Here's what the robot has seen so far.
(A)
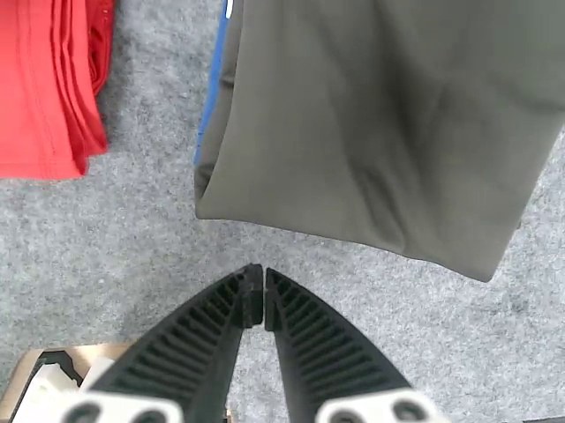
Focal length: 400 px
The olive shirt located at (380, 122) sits 0.186 m from the camera.
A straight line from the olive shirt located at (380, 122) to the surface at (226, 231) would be 0.114 m long.
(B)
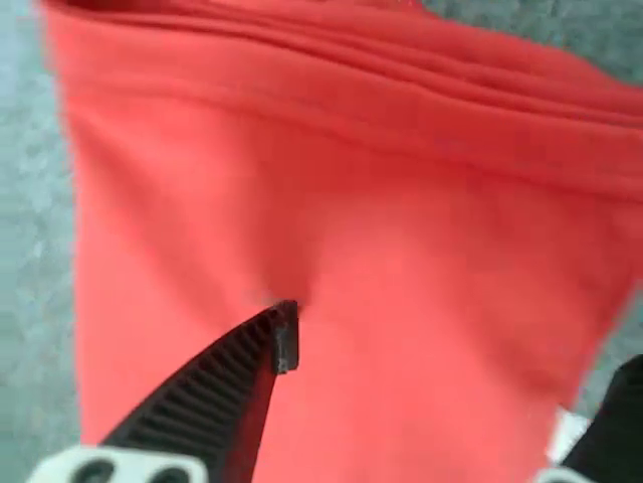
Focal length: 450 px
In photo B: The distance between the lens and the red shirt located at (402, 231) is 0.127 m.
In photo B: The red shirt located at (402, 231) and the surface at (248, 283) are 0.048 m apart.
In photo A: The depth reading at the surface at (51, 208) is 0.228 m.
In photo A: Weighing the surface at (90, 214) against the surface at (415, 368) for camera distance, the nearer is the surface at (90, 214).
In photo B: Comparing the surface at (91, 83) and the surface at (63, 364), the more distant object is the surface at (63, 364).
